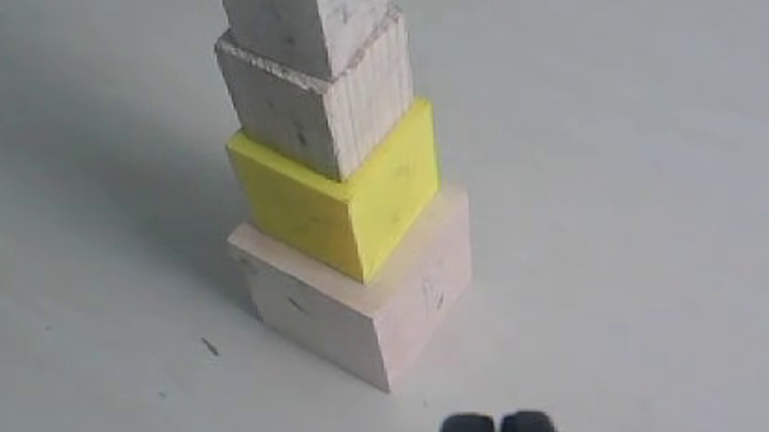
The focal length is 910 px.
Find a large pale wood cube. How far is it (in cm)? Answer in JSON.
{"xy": [371, 329], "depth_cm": 39.8}
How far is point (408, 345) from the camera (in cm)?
44.3
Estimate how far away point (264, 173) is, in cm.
36.4
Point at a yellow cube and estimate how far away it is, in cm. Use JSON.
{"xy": [347, 225], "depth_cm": 36.1}
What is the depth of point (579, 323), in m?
0.47
